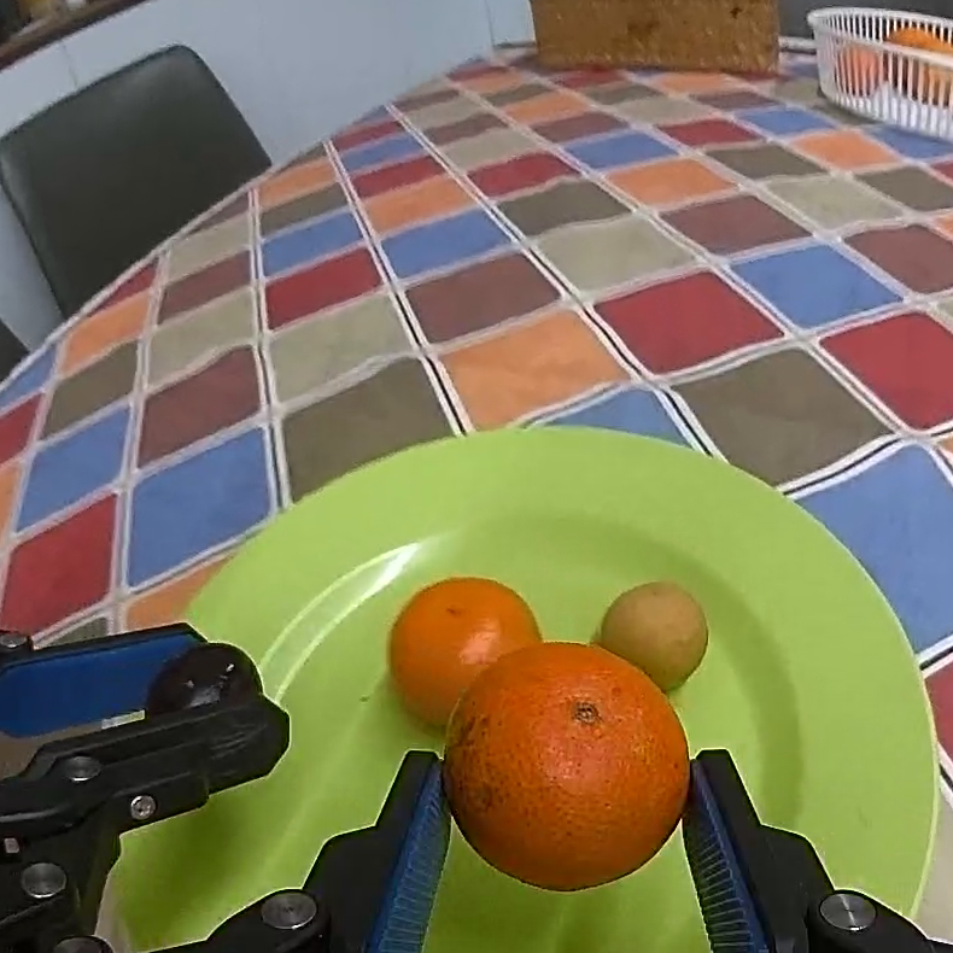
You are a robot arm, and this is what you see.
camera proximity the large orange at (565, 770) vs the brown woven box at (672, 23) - The large orange.
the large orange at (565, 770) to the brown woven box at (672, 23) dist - 29.5 inches.
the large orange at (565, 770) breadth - 1.5 inches.
